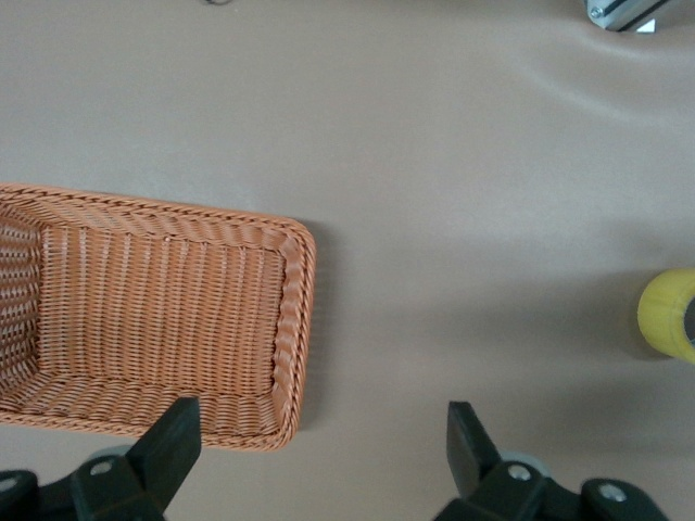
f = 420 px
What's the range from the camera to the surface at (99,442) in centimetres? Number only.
49.6
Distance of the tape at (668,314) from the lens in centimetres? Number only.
46.5
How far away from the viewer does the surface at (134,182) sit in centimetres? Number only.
47.8
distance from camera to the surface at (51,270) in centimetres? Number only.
47.3
